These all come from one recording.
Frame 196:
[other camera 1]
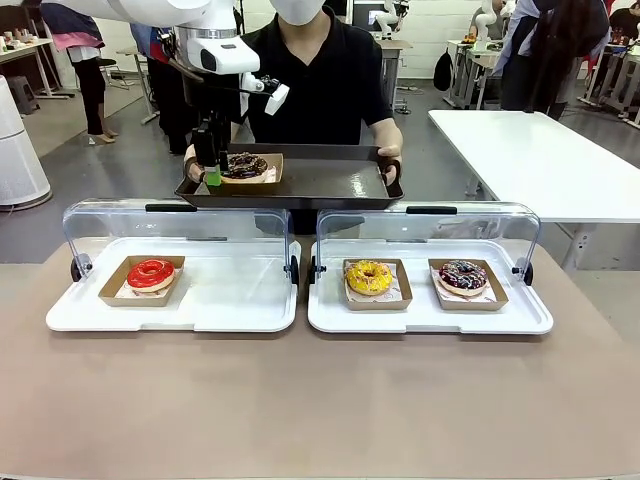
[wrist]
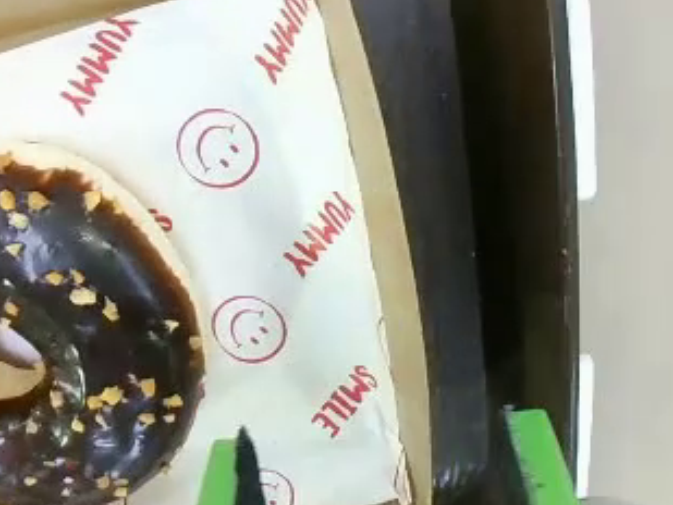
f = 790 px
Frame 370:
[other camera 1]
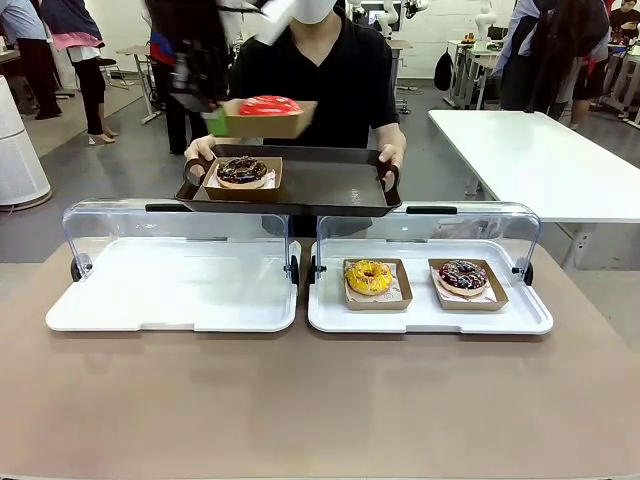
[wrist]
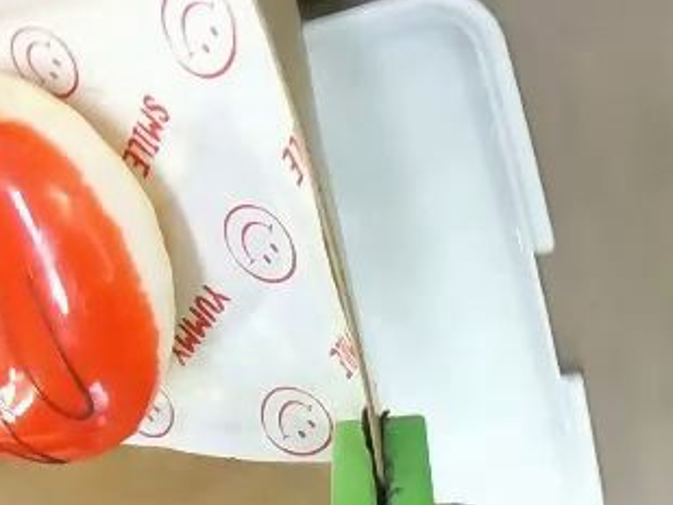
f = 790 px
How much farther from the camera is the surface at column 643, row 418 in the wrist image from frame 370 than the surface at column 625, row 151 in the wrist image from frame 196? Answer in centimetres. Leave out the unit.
12.4

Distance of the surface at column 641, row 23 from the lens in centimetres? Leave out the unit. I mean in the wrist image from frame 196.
40.1

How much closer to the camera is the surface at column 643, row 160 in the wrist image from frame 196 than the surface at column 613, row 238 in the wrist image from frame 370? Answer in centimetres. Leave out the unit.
7.8

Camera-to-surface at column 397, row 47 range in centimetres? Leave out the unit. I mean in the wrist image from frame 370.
46.8

